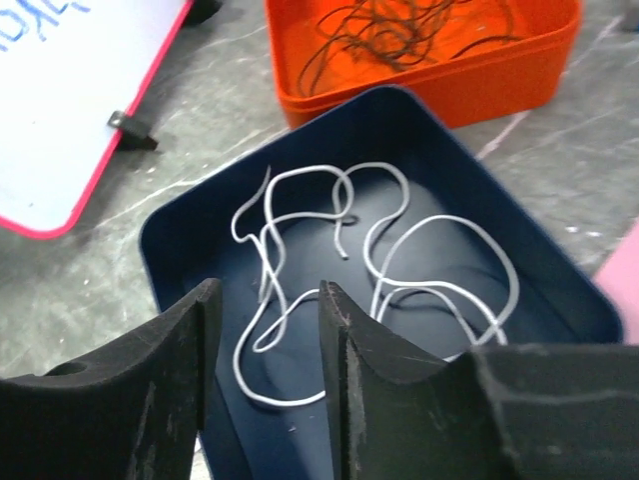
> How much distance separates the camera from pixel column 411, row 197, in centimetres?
28.5 centimetres.
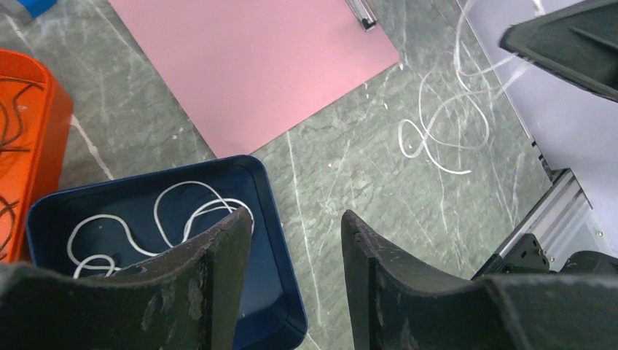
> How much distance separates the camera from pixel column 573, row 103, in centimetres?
54.2 centimetres.
